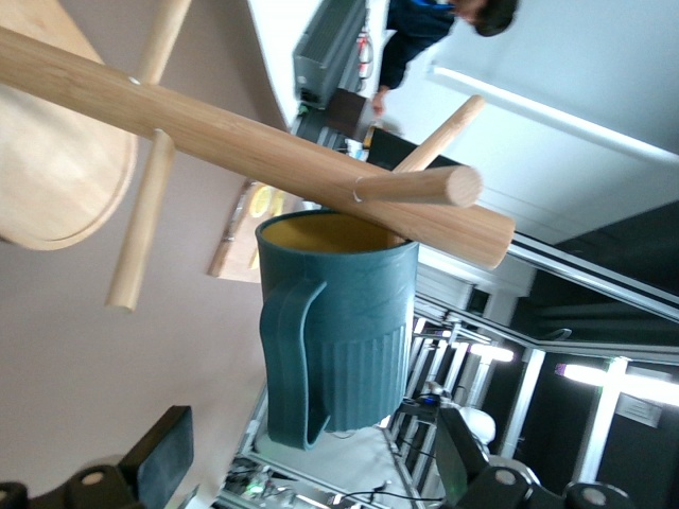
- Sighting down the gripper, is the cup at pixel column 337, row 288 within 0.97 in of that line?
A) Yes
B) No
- B) No
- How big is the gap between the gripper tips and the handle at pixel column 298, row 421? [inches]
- 0.4 in
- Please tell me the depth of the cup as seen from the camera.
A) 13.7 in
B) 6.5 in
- B) 6.5 in
